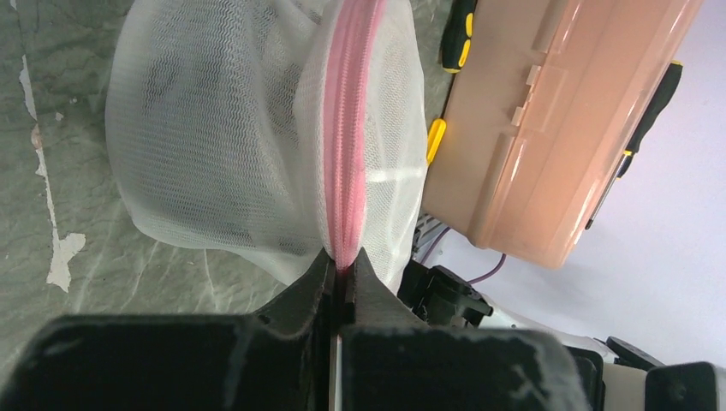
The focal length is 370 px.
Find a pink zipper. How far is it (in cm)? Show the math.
Location: (346, 134)
Edge pixels: (322, 131), (364, 135)
Size in the image = √((364 - 322)² + (135 - 131)²) = 42 px
Physical size ≈ 1.3 cm
Distance = focal length · physical size / size in the image = 370 · 1.3 / 42 = 11.5 cm
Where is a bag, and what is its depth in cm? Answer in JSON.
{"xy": [265, 123], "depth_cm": 13.5}
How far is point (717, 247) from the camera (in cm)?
54.1
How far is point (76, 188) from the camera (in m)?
0.174
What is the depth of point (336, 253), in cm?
12.2
